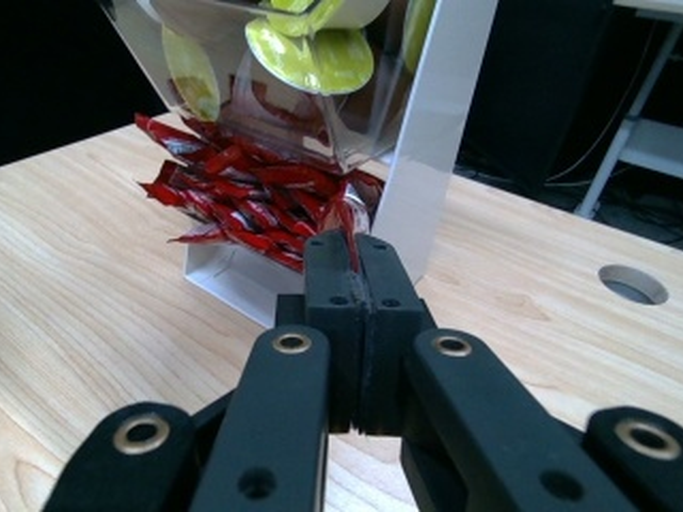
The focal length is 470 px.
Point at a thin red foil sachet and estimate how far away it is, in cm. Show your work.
Position in the image: (261, 201)
Edges: (236, 243), (261, 145)
Apparent size = √((261 − 236)² + (243 − 145)²) = 101 px
Physical size ≈ 4.9 cm
Depth = focal length × physical size ÷ apparent size = 470 × 4.9 ÷ 101 = 22.8 cm
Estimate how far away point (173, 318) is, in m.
0.310
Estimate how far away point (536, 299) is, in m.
0.347
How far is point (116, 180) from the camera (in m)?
0.456
